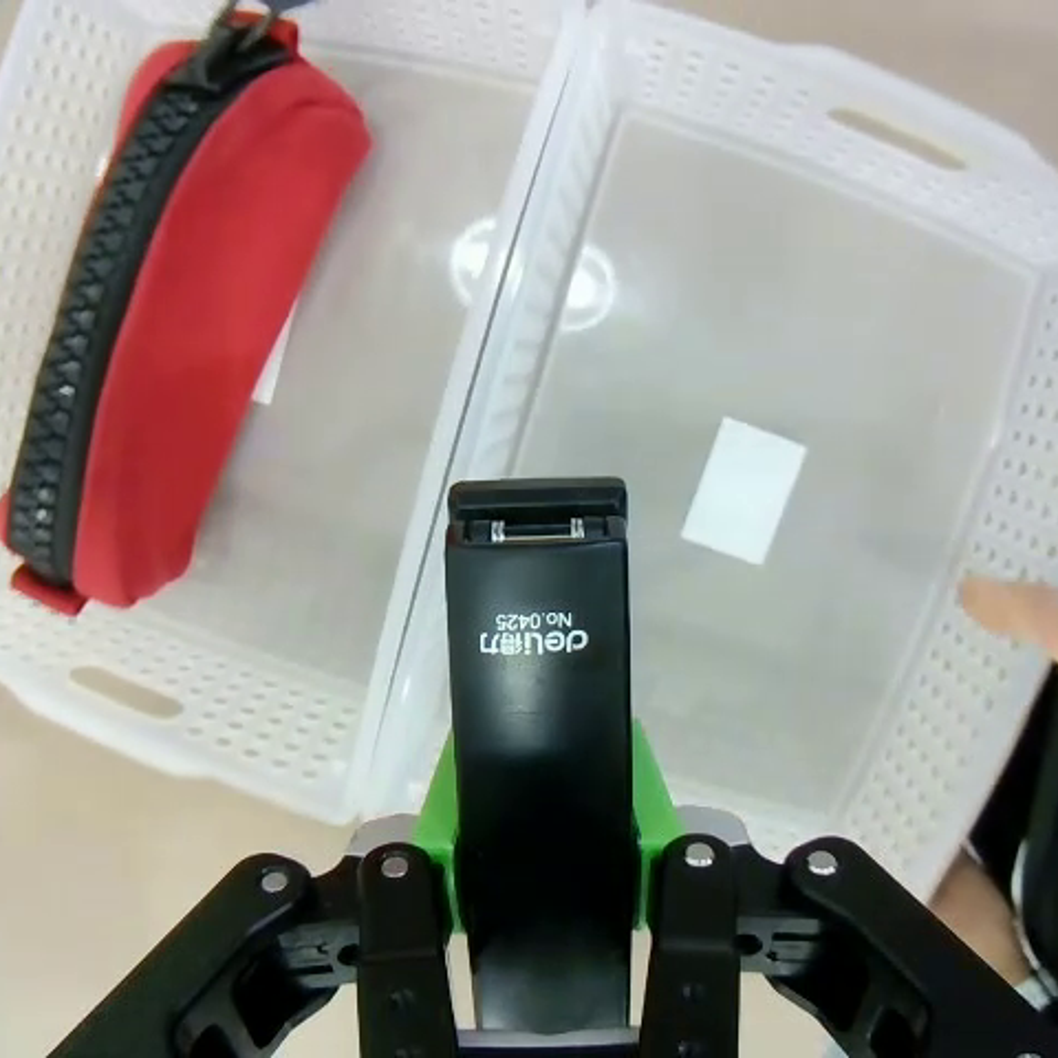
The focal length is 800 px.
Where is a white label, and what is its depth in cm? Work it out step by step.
Location: (752, 463)
Endpoints: (722, 551), (765, 433)
Apparent size = √((765 − 722)² + (551 − 433)²) = 126 px
Actual size ≈ 5.0 cm
Distance from the camera = focal length × actual size / apparent size = 800 × 5.0 / 126 = 31.7 cm
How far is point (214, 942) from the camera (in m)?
0.09
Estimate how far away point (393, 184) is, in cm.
28.8
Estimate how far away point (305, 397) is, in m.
0.31
